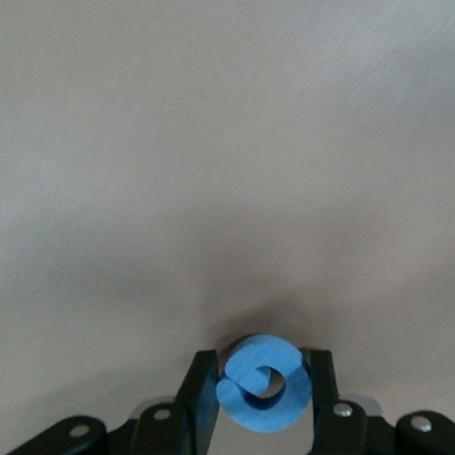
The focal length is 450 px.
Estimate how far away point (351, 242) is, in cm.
16.0
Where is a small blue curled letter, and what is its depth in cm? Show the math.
Position in the image: (259, 384)
Edges: (247, 427), (285, 339)
Span in the image = √((285 - 247)² + (427 - 339)²) = 96 px
Actual span ≈ 3.3 cm
Distance from the camera = focal length · actual span / span in the image = 450 · 3.3 / 96 = 15.5 cm
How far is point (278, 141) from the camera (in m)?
0.155
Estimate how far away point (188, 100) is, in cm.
15.2
